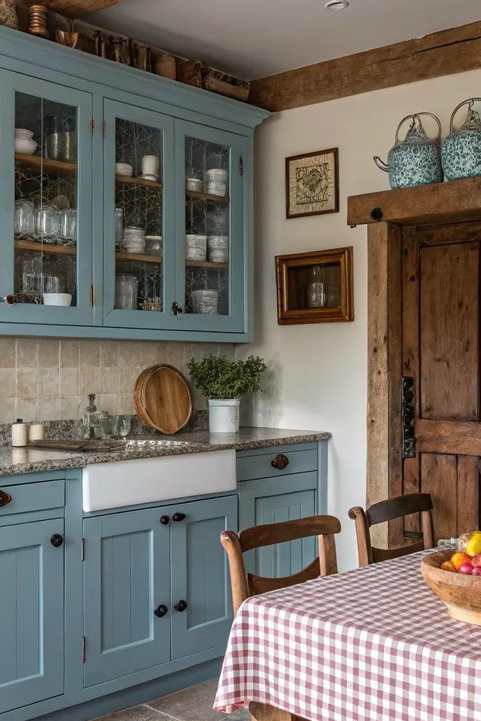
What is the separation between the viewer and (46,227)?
313 cm

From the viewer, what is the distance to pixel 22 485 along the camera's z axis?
2.70m

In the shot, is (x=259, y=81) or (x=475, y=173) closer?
(x=475, y=173)

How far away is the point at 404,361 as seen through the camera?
152 inches

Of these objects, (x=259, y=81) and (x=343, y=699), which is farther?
(x=259, y=81)

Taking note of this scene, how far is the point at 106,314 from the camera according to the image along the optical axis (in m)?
3.35

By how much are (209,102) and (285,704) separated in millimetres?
2884

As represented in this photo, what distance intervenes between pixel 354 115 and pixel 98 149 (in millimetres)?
1329

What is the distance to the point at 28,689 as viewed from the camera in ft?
8.87

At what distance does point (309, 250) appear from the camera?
4171 mm

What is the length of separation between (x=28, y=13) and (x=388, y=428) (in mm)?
2266

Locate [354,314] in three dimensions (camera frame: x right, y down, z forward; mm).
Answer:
(530, -212, 3973)

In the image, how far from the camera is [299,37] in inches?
148

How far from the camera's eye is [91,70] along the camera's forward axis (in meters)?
3.29

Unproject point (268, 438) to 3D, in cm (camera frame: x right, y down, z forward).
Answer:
(12, 34, 370)

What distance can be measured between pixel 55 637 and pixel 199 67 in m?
2.53

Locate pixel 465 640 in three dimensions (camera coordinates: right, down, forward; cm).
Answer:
(39, 49, 147)

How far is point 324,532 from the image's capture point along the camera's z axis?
6.99 ft

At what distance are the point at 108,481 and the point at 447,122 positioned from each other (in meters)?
2.14

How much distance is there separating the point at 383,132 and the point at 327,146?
0.31 meters

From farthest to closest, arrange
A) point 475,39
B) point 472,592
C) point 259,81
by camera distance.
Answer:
point 259,81, point 475,39, point 472,592

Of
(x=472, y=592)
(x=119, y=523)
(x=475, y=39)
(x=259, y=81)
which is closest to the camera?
(x=472, y=592)

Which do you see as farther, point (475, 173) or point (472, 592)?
point (475, 173)
